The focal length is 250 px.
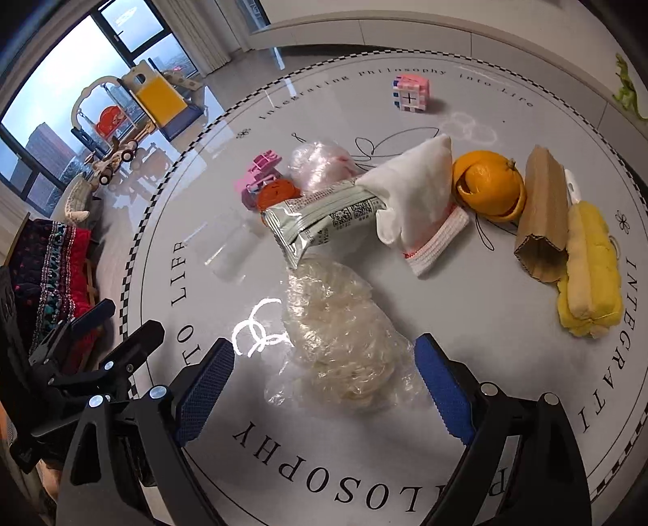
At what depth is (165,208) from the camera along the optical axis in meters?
0.294

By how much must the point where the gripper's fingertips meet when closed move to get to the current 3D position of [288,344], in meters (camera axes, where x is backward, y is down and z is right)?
(-0.045, 0.015, -0.028)

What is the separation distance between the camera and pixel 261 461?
0.142 meters

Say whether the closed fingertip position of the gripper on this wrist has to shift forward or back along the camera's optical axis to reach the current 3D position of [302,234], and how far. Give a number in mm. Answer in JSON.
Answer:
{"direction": "forward", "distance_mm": 22}

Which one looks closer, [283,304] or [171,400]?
[171,400]

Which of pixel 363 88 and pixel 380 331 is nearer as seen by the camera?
pixel 380 331

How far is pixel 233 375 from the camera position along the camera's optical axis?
0.574 ft

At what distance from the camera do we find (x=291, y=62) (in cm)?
147.0

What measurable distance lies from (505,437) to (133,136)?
310.4 cm

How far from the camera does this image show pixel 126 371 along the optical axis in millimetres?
105

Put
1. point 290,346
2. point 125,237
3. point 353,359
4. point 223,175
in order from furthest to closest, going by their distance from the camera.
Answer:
point 125,237, point 223,175, point 290,346, point 353,359

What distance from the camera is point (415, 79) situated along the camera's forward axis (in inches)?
8.34

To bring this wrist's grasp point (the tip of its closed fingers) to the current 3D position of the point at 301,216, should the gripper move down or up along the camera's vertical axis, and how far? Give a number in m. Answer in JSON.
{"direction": "up", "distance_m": 0.072}

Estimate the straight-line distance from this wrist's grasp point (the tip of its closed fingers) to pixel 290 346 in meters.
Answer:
0.053

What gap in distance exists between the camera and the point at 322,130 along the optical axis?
0.864 ft

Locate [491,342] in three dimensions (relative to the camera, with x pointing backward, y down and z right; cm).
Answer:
(-13.6, 4.7, 11.2)

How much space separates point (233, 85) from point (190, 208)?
82.95 inches

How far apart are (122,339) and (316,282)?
27.2 centimetres

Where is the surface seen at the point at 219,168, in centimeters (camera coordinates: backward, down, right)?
(-29.0, -14.0, -14.1)

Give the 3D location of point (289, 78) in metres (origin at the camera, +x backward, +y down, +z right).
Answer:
(-0.367, -0.374, -0.068)

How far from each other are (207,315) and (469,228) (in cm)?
23.3

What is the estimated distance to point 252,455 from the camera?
0.476 feet

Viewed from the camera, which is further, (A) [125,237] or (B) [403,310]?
(A) [125,237]

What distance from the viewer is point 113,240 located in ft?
3.739

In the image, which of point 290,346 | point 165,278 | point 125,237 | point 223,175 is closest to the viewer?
point 290,346

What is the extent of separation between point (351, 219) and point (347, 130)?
0.161 metres

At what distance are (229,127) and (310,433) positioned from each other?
42.6cm
